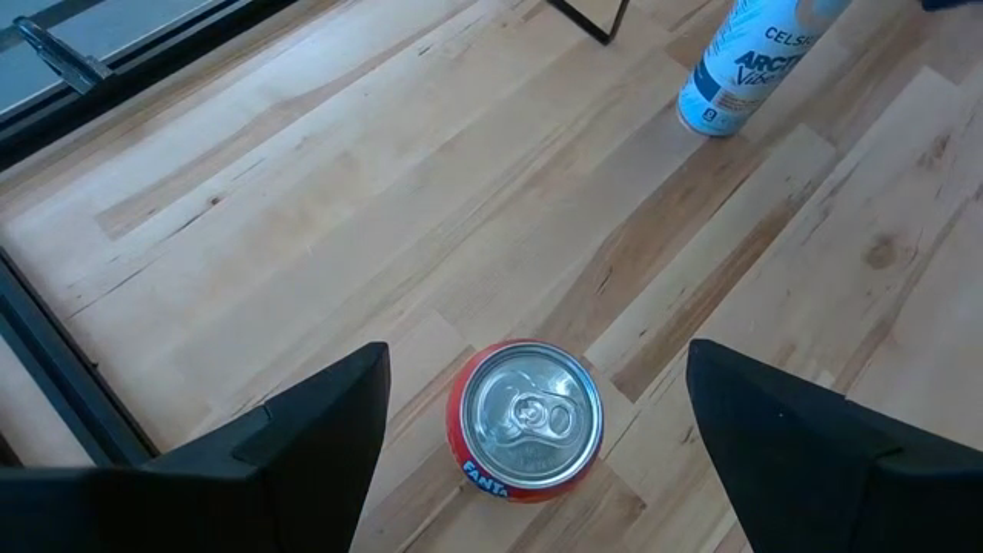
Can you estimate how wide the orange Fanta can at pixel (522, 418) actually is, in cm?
Around 6.0 cm across.

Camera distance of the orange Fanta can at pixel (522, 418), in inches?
Roughly 7.4 in from the viewpoint.

